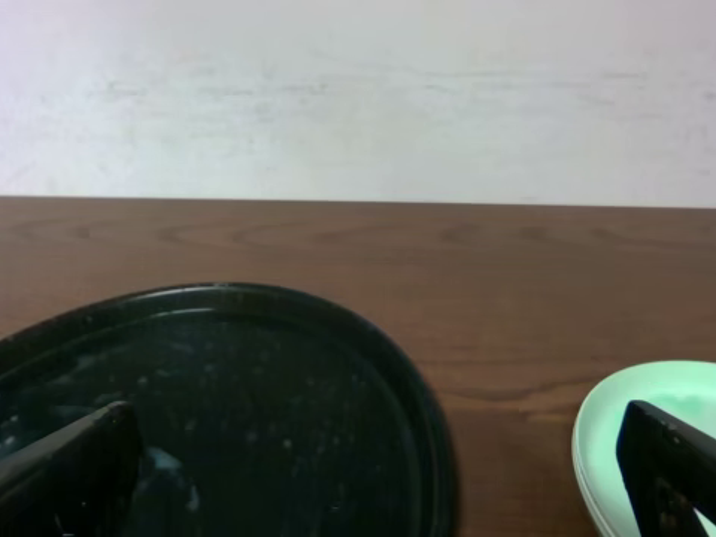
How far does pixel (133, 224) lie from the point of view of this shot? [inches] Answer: about 23.2 in
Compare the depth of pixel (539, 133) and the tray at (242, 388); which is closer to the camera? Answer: the tray at (242, 388)
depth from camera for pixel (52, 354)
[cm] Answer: about 37.0 cm
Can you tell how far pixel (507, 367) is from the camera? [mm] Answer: about 333 mm
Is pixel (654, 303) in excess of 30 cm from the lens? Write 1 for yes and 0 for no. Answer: 1
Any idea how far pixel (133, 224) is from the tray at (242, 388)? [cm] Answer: about 34.9 cm
